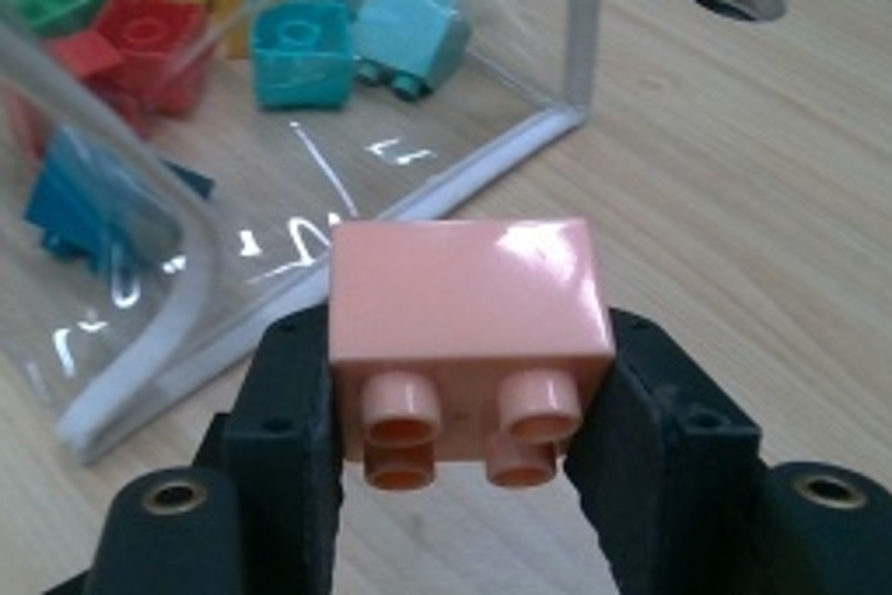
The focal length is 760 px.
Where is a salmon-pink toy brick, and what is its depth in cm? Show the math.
Location: (470, 323)
Edge pixels: (330, 355), (610, 355)
Apparent size = 610 - 330 = 280 px
Actual size ~ 3.1 cm
Distance = focal length * actual size / apparent size = 760 * 3.1 / 280 = 8.4 cm
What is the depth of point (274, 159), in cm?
24.2
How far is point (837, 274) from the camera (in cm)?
23.8
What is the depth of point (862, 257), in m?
0.244
